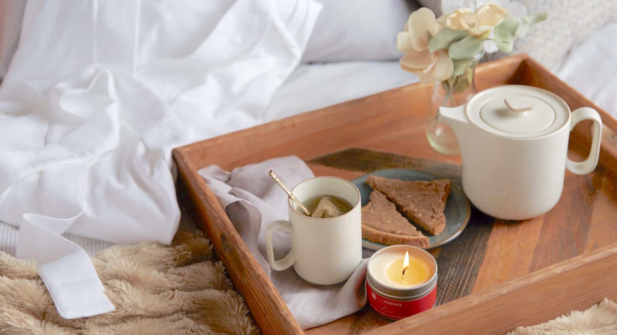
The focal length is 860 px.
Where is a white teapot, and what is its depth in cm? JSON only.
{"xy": [517, 149], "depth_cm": 96.5}
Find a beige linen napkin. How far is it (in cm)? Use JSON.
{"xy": [266, 209], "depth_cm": 104.7}
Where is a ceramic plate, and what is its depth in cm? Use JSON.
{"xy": [451, 206], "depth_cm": 105.8}
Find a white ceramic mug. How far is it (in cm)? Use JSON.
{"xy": [320, 236], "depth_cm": 92.0}
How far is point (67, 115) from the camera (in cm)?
116.8
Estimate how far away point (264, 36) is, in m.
1.28
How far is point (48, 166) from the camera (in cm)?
108.8
